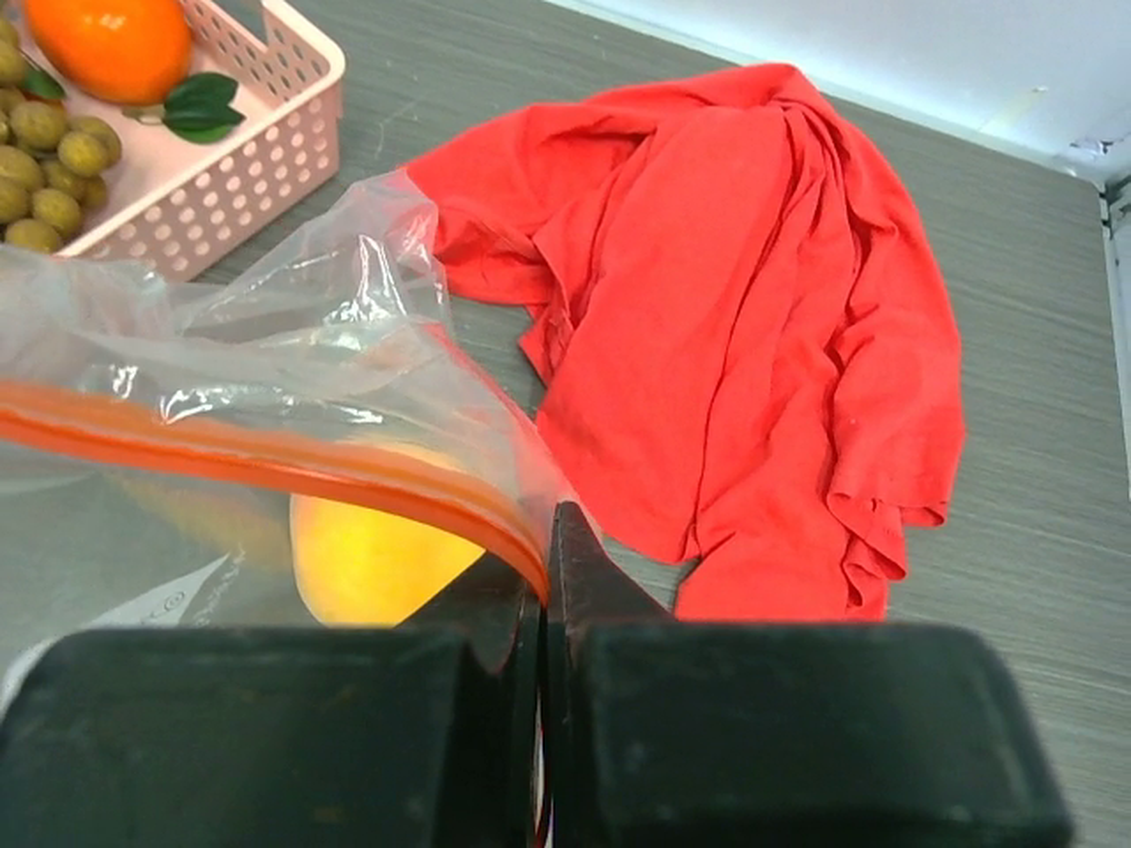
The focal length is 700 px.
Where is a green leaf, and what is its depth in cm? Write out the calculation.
Position in the image: (202, 89)
Edges: (170, 94), (237, 86)
Size in pixels = √((237 - 170)² + (94 - 86)²) = 67 px
Physical size ≈ 4.0 cm
Distance from the camera = focal length · physical size / size in pixels = 700 · 4.0 / 67 = 41.8 cm
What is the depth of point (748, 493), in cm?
39.3
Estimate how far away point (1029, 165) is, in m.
0.568
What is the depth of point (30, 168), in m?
0.328
